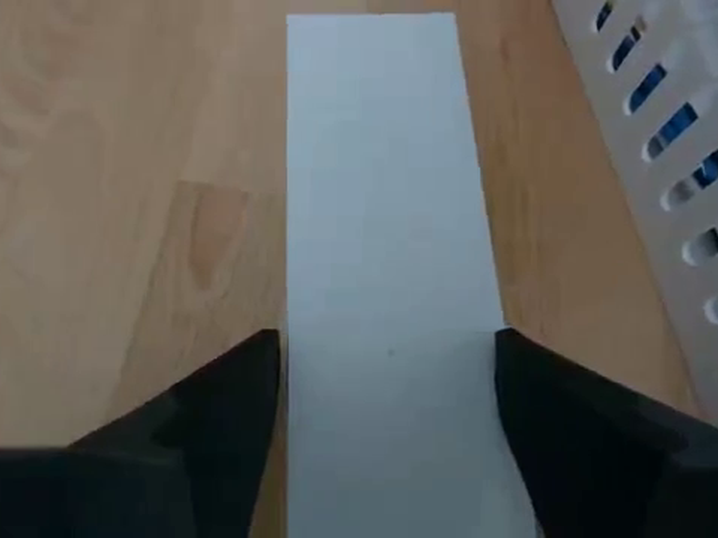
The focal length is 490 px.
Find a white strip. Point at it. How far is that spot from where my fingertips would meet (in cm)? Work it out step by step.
Where the fingertips would meet: pixel (389, 353), depth ≈ 10.9 cm
White strip: pixel (401, 470), depth ≈ 9.5 cm
Forward = object depth − fingertip depth = 9.5 − 10.9 = -1.4 cm
Right of the fingertips ≈ 0.1 cm
Down from the fingertips ≈ 2.1 cm
Straight-line distance = √(forward² + right² + down²) = √((-1.4)² + 0.1² + 2.1²) = 2.5 cm
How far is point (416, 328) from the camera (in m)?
0.105
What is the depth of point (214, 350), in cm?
11.4
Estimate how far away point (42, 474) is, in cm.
3.5
